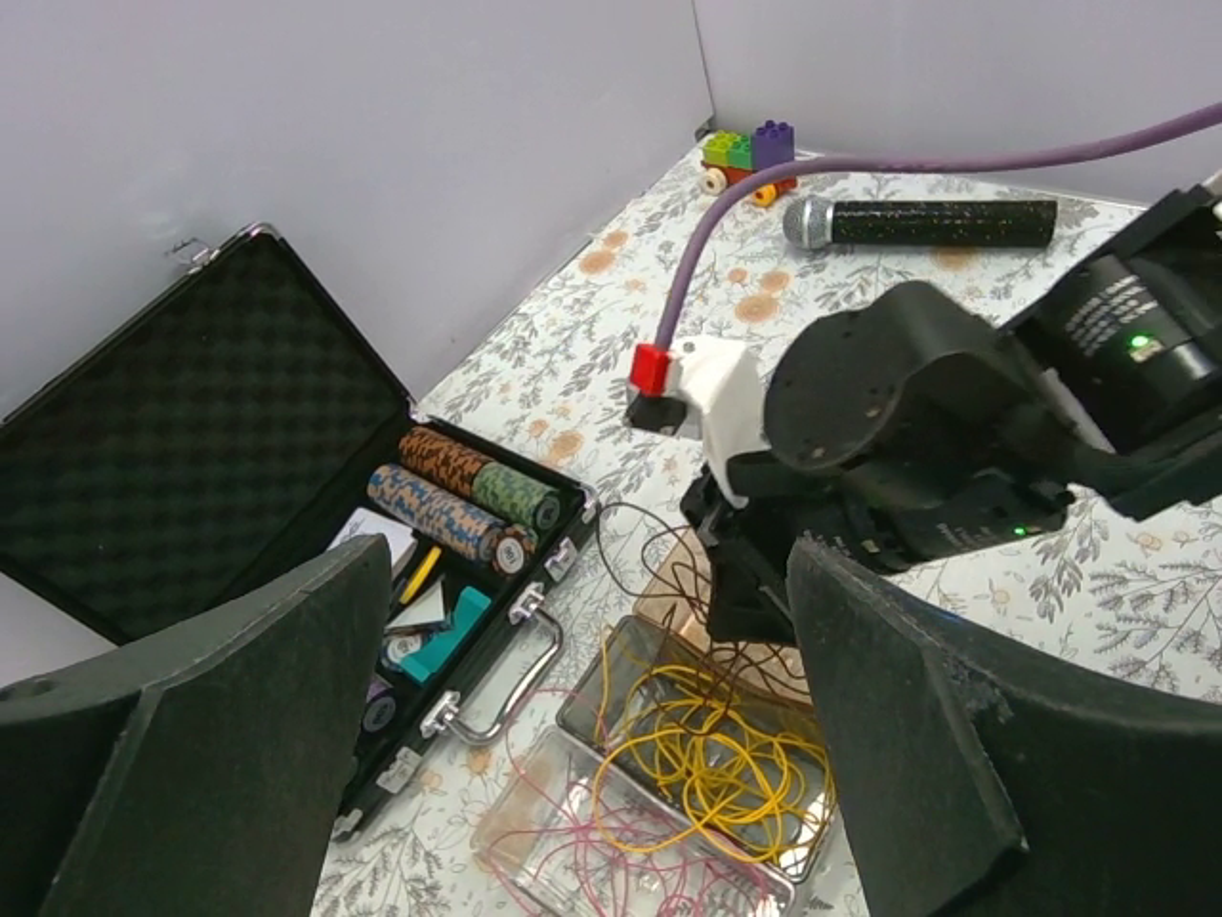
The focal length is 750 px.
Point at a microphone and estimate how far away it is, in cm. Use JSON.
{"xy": [978, 224], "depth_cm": 65.2}
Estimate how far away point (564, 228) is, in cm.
83.5
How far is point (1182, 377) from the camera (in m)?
0.222
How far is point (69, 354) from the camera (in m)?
0.532
